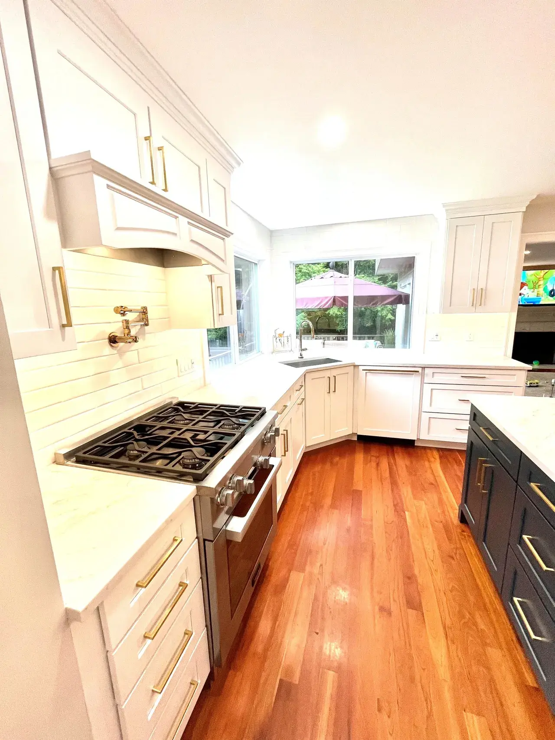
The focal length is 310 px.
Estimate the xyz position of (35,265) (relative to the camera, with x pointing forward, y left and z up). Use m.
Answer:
(0.78, 0.62, 0.27)

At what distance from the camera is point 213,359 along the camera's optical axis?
2.67m

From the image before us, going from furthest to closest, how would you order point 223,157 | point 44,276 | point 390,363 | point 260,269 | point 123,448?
point 260,269
point 390,363
point 223,157
point 123,448
point 44,276

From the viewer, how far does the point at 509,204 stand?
2738 millimetres

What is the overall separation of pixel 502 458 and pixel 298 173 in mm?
2174

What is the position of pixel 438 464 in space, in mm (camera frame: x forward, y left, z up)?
(2896, -1528, -892)

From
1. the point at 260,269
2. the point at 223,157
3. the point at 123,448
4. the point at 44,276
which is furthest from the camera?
the point at 260,269

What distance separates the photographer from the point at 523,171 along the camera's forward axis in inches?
87.8

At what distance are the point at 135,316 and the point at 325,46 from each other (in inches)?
53.3

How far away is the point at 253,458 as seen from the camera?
1333mm

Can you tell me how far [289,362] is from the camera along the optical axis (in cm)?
333

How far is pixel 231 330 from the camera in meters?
2.92

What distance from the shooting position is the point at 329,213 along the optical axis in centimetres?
314

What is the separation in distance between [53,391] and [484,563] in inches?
92.4

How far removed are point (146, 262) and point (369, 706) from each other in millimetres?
2096

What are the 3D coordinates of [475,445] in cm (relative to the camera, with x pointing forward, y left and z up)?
(184, -120, -45)

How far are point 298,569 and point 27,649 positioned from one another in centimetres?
149

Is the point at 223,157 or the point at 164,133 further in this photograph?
the point at 223,157

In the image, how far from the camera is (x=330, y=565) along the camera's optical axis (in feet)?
5.80

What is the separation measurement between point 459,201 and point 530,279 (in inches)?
140

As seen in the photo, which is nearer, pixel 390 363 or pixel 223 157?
pixel 223 157

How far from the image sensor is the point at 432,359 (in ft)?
10.4

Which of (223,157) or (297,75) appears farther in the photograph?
(223,157)
